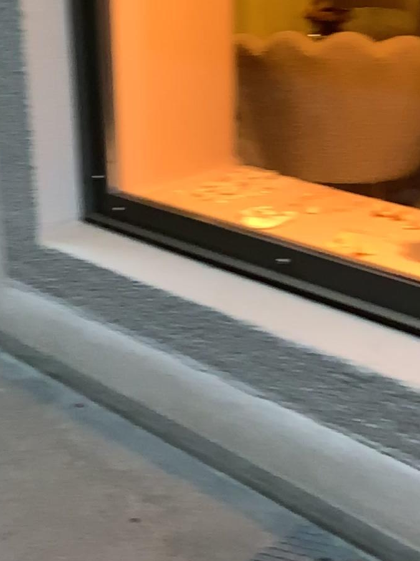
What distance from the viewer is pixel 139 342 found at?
2219 millimetres

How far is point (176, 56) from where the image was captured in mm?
2513

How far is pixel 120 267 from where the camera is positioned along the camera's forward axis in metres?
2.24

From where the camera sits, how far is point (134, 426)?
2.29 meters

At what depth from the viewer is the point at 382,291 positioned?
1.91 meters

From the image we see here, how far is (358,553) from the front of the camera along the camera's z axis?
1.88 metres

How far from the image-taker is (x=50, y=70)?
2301 mm

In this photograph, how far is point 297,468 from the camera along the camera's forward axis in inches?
76.8

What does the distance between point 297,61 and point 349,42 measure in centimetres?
17

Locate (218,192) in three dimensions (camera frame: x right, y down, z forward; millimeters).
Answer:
(21, -219, 2479)

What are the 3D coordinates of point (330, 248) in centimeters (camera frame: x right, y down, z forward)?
(24, -6, 202)

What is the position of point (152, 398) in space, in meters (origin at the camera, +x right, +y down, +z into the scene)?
(-0.13, 0.26, 2.22)

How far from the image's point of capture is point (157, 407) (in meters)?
2.21
